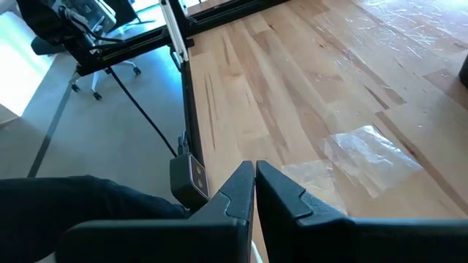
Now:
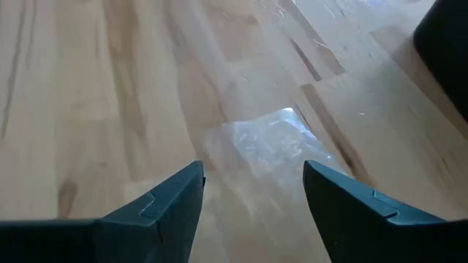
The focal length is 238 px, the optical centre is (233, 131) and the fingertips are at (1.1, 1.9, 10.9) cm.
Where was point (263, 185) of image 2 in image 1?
[358, 164]
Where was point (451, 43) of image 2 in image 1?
out of view
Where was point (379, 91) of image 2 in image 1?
[432, 112]
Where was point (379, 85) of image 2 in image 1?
[431, 108]
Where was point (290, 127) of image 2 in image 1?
[370, 135]
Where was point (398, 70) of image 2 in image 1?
[446, 97]
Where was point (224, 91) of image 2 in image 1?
[327, 119]
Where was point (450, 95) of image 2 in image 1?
out of view
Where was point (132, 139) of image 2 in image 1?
[279, 147]
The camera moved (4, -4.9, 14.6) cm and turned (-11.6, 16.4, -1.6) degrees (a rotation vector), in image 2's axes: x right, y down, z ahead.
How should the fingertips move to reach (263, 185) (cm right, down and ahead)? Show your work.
Same point in image 1: (358, 164)
Lens distortion: small
Corrected for the turn = (358, 164) rotated by (11.6, -16.4, 1.6) degrees = (280, 117)
Shift in y = 117 - 185 = -68 px
Pixels from centre = 117 - 131 = -14 px
Depth = (focal length × move down - pixels from centre × move ahead) / shift = (238 × (-4.9) - (-14) × 14.6) / (-68) = (-1166.2 - (-204.4)) / (-68) = -961.8 / (-68) = 14.1 cm
Right of the camera = (x - centre x) × depth / focal length = (263 - 233) × 14.1 / 238 = 1.8 cm
Down from the camera = (y - centre y) × depth / focal length = (185 - 131) × 14.1 / 238 = 3.2 cm
Offset = (right, down, depth) - fingertips = (1.8, 3.2, 14.1) - (1.1, 1.9, 10.9) = (0.7, 1.3, 3.2) cm
Would the fingertips close on that exact spot? no
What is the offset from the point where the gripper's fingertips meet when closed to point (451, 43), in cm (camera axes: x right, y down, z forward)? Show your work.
Same point in image 1: out of view, so can't triangulate
Estimated depth ≈ 16.8 cm
Right of the camera ≈ 15.6 cm
Down from the camera ≈ -6.3 cm
Offset = (right, down, depth) - fingertips = (15.6, -6.3, 16.8) - (1.1, 1.9, 10.9) = (14.5, -8.2, 5.9) cm
Would the fingertips close on that exact spot? no
